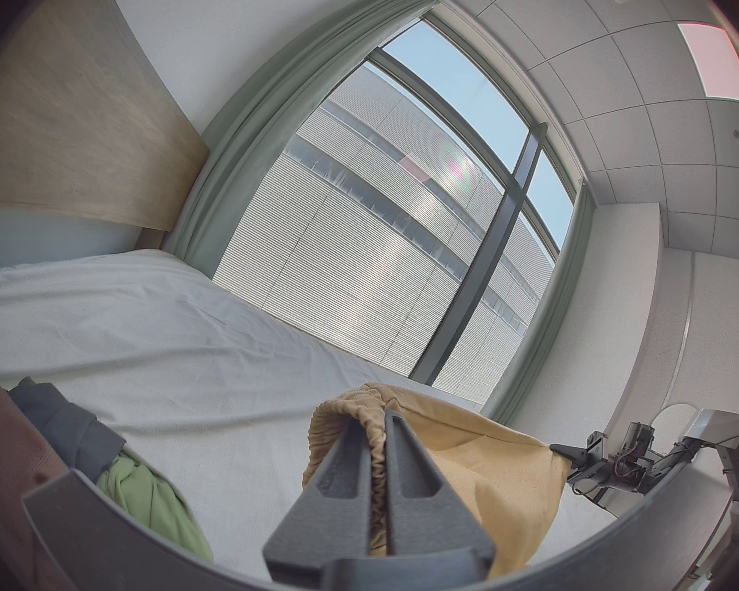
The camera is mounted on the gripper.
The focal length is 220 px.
Could you estimate how far the spot at pixel 405,332 is from the camera in centimeters? From the viewpoint of this photo, the spot at pixel 405,332 is 138 centimetres away.
Could you estimate how far the spot at pixel 299,248 is from the camera in centimeters? From the viewpoint of this photo, the spot at pixel 299,248 is 106 centimetres away.
Could you estimate how far the spot at pixel 270,349 is from the camera in centimeters? From the viewpoint of this photo, the spot at pixel 270,349 is 63 centimetres away.
